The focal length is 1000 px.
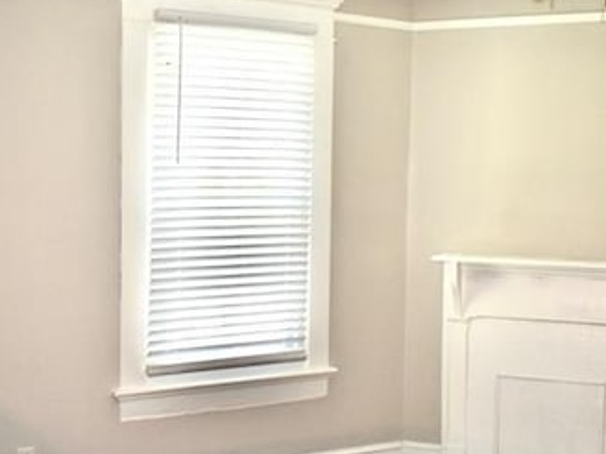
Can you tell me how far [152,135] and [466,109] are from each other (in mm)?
1669

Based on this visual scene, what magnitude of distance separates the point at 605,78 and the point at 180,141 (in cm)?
208

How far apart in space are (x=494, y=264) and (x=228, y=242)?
1.30m

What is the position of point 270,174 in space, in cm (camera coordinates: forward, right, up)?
(477, -15, 25)

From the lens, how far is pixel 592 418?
486 centimetres

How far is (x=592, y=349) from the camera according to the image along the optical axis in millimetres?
4856

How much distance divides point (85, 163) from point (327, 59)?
4.29 feet

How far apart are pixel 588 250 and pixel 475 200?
2.00 ft

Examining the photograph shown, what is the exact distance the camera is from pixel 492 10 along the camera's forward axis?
16.7ft

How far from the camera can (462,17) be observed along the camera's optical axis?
515 cm

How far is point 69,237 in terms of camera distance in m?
4.30

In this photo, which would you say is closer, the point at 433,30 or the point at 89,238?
the point at 89,238

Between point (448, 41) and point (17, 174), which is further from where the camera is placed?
point (448, 41)

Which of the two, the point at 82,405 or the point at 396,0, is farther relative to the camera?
the point at 396,0

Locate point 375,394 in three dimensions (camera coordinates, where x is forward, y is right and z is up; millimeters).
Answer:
(5203, 379, -870)

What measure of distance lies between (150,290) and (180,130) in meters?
0.73

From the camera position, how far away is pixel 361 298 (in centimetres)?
513

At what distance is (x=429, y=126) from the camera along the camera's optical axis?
5.22 meters

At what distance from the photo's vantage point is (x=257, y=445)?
4.85m

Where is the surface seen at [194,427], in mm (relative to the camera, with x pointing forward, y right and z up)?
(4657, -505, -937)

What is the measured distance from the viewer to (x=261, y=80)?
4700mm
